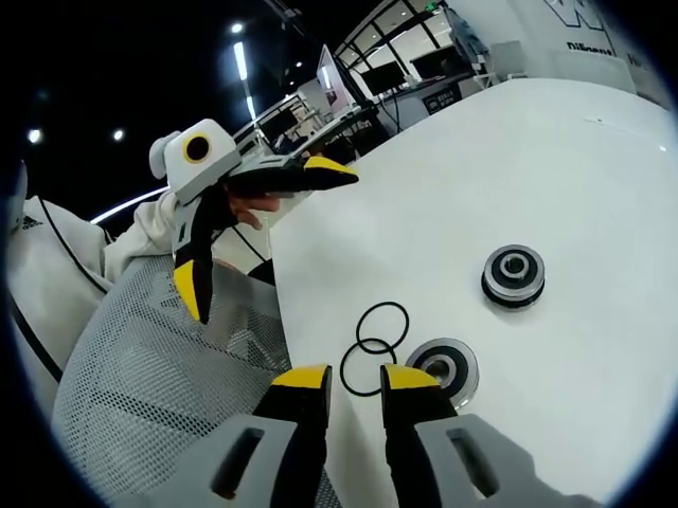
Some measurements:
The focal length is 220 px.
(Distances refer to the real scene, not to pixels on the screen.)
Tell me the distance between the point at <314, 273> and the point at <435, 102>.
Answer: 213.3cm
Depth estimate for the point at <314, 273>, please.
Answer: 26.3cm
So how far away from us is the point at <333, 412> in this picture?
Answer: 12.8cm
